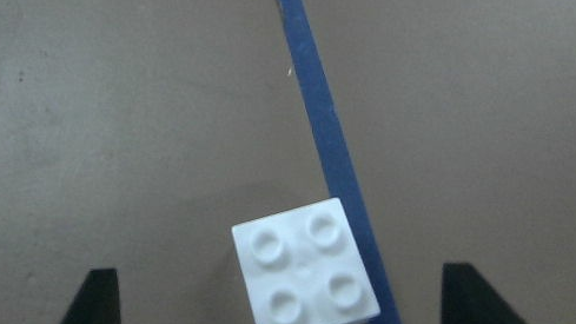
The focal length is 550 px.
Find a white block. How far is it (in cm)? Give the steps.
Location: (300, 263)
Opposite edges: (247, 289), (359, 257)
Span in pixels = √((359 − 247)² + (289 − 257)²) = 116 px
Actual span ≈ 3.1 cm
Distance from the camera = focal length × actual span / span in pixels = 550 × 3.1 / 116 = 14.7 cm
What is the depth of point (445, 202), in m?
0.174
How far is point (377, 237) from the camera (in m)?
0.169
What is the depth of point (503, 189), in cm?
17.6
